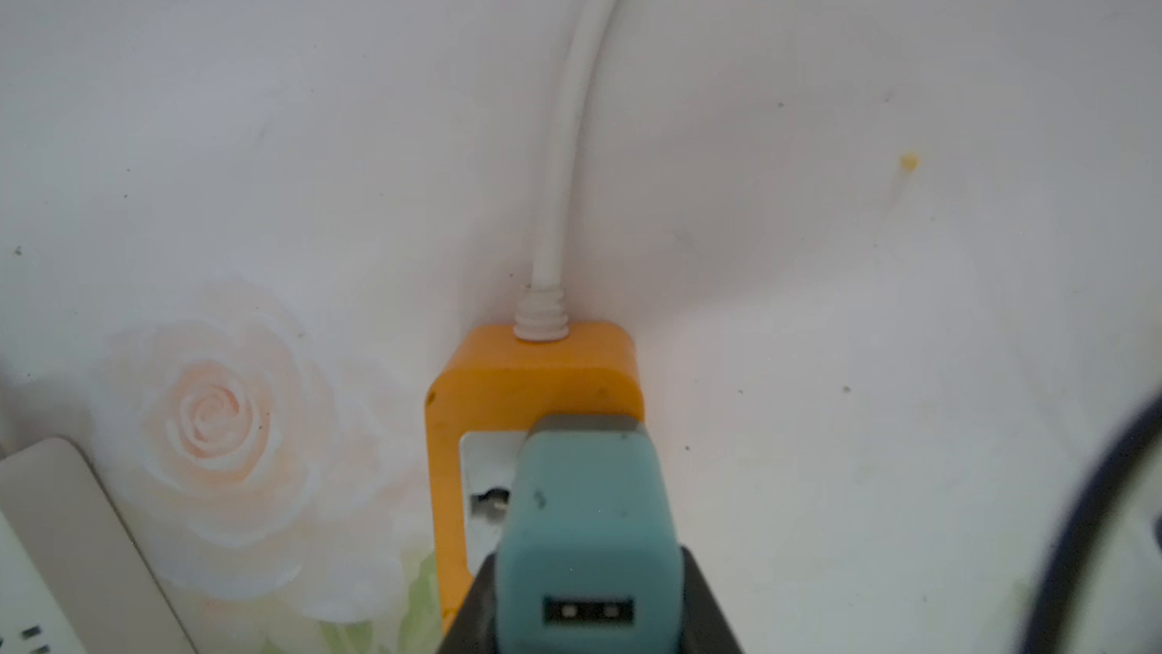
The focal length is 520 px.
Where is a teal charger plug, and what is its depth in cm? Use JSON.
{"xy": [591, 555], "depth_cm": 7.5}
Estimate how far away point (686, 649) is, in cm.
7.0
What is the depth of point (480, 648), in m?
0.068
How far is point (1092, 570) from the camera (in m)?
0.140
